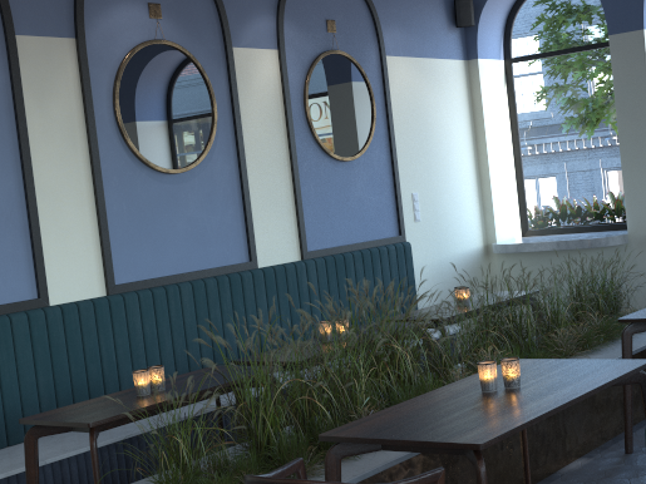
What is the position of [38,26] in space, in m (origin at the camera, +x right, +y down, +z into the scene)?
(-1.61, -1.23, 6.52)

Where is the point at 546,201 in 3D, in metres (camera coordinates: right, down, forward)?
(2.09, -0.38, 10.26)

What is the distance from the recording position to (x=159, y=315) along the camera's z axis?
22.9ft

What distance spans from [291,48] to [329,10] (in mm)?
580

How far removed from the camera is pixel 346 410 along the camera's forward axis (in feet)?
16.3

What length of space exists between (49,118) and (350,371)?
2.41 m

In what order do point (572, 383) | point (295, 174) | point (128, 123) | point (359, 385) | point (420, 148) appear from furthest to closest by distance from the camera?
1. point (420, 148)
2. point (295, 174)
3. point (128, 123)
4. point (359, 385)
5. point (572, 383)

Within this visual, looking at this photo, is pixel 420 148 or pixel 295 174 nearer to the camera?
pixel 295 174

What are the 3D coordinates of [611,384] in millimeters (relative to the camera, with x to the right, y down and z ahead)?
(1152, 570, 4362)

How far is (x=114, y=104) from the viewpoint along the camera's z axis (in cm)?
688

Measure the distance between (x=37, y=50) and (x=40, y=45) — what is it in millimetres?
42

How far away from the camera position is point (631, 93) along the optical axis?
9093mm

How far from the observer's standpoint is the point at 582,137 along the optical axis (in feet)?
32.7

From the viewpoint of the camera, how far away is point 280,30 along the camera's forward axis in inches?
318

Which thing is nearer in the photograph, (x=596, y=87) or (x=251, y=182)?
(x=251, y=182)

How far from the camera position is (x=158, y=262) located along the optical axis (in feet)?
23.3

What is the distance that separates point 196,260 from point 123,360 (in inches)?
36.0

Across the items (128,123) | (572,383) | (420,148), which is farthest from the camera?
(420,148)

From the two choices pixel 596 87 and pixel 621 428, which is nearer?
pixel 621 428

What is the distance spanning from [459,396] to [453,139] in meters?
5.64

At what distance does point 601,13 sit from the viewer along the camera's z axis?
972 centimetres

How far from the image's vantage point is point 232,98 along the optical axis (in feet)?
25.2

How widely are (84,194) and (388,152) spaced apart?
306cm
